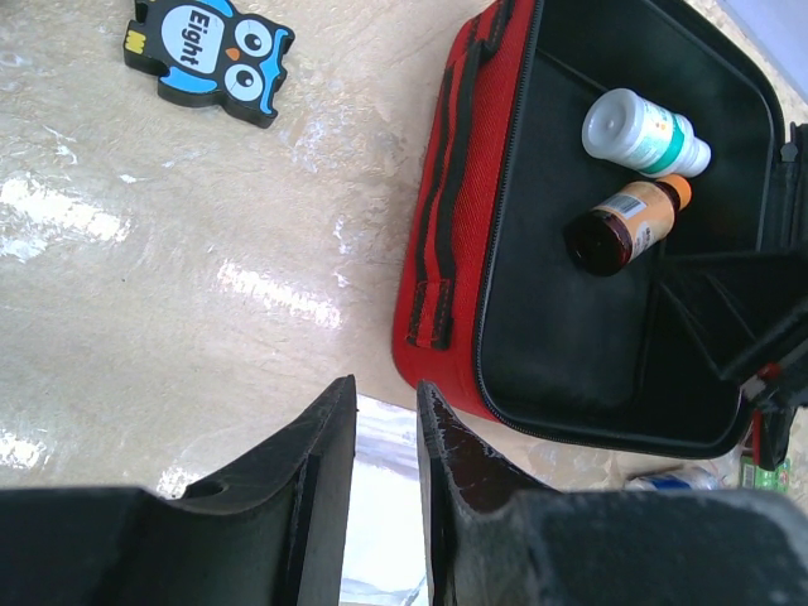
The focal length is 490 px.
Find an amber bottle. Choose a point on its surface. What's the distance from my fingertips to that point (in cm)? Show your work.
Where the fingertips would meet: pixel (385, 388), depth ~ 14.8 cm
Amber bottle: pixel (624, 226), depth ~ 31.3 cm
Forward = object depth - fingertip depth = 31.3 - 14.8 = 16.5 cm
Right of the fingertips ~ 14.4 cm
Down from the fingertips ~ -7.6 cm
Distance = sqrt(forward**2 + right**2 + down**2) = sqrt(16.5**2 + 14.4**2 + (-7.6)**2) = 23.2 cm
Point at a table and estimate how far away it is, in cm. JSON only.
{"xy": [152, 278], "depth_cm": 23.2}
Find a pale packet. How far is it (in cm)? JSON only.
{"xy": [379, 505], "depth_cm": 27.9}
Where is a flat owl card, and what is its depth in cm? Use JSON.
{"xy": [207, 43], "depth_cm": 22.7}
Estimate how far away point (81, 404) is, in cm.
21.9
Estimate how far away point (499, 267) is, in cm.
32.5
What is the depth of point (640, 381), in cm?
38.1
